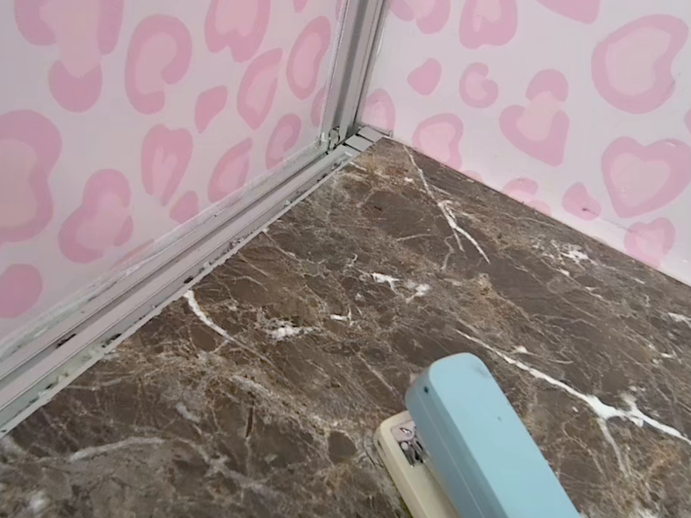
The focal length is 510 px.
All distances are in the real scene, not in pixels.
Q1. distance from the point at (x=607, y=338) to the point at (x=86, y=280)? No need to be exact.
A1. 380 mm.

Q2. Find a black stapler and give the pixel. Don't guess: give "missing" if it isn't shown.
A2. missing

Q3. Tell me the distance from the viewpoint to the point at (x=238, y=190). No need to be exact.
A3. 480 mm.

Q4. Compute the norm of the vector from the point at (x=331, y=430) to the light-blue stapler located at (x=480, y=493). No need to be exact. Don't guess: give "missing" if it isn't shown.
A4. 90 mm.

